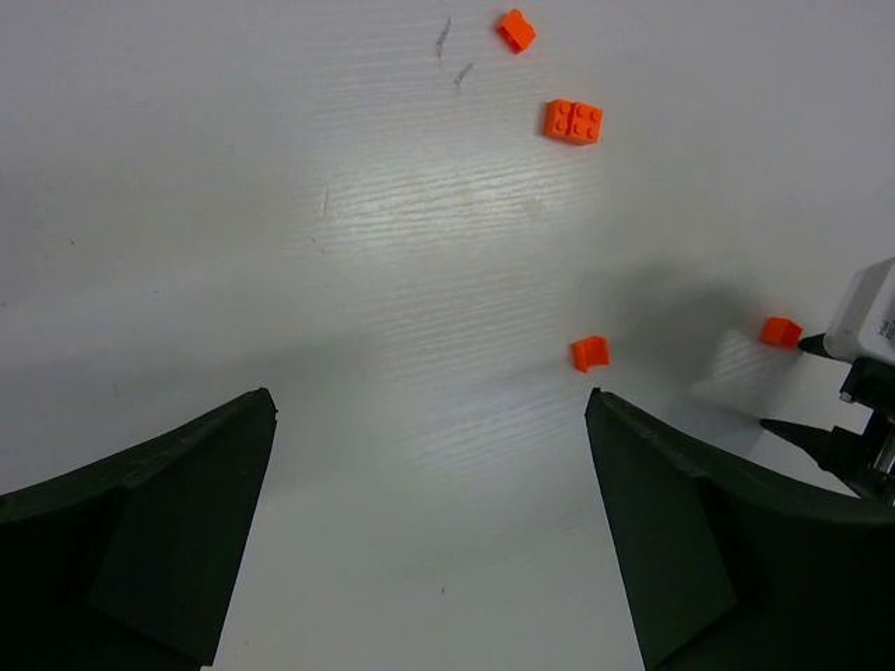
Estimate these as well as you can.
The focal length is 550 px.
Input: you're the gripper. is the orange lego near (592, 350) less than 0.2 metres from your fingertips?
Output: Yep.
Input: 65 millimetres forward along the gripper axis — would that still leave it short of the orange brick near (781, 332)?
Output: Yep.
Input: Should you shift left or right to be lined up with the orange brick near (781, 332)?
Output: Right, I think.
